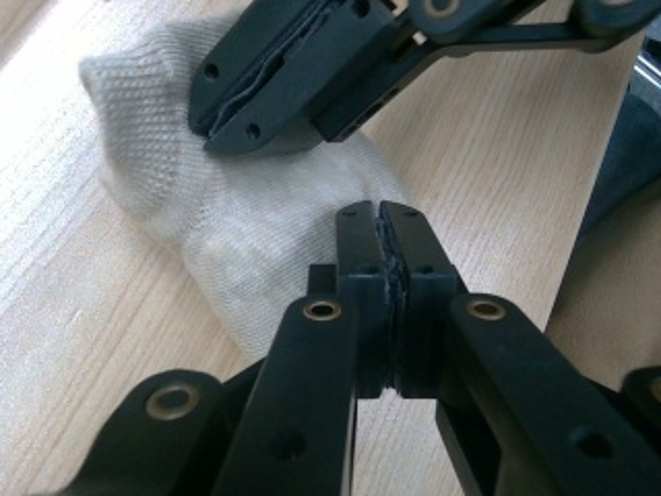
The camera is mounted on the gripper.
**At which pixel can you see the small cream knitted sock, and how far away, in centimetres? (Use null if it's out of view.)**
(215, 207), 9.3 centimetres

